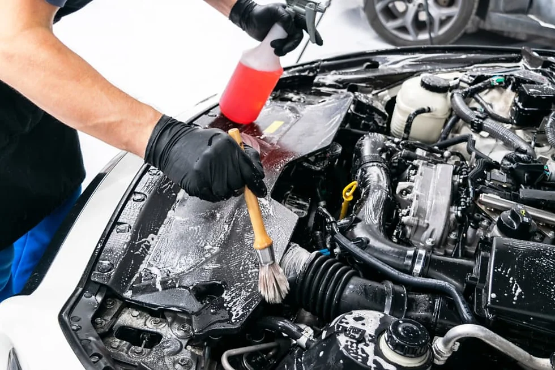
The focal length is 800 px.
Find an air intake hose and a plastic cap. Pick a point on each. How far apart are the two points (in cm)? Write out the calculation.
Air intake hose: at (357, 293), depth ≈ 120.7 cm
Plastic cap: at (408, 338), depth ≈ 103.5 cm
Difference in the image plane ≈ 5.9 cm
Depth difference = 120.7 − 103.5 = 17.2 cm
Total distance = √(difference in the image plane² + depth difference²) = √(5.9² + 17.2²) = 18.2 cm
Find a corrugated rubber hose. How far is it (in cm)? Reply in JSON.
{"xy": [488, 123], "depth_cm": 159.5}
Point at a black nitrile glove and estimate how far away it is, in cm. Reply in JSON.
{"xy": [204, 160], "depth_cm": 122.3}
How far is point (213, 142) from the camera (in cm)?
123.4
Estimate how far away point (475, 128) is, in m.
1.614
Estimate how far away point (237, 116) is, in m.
1.634
